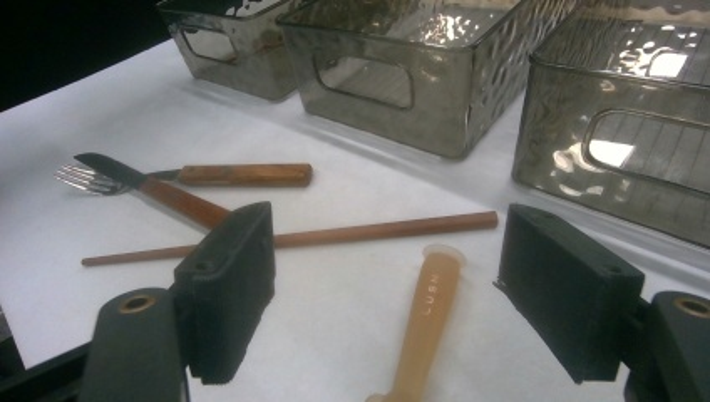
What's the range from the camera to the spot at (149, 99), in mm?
386 mm
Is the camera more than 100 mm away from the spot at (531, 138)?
Yes
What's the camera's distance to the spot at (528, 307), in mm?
88 mm
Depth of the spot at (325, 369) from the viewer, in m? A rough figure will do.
0.16 m
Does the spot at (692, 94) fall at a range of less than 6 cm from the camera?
No
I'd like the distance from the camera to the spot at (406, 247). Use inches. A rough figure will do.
8 in
